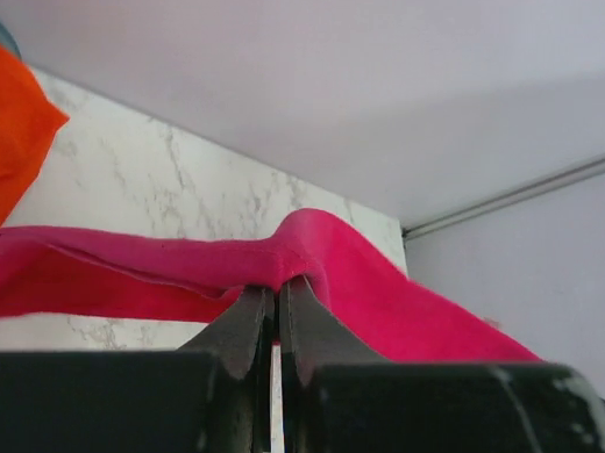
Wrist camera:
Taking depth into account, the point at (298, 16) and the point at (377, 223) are 59 cm apart.
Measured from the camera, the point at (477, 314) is 99 cm away.
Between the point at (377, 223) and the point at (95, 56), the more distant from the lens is the point at (377, 223).
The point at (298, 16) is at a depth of 52 cm.
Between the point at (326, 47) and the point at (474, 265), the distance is 65 cm.
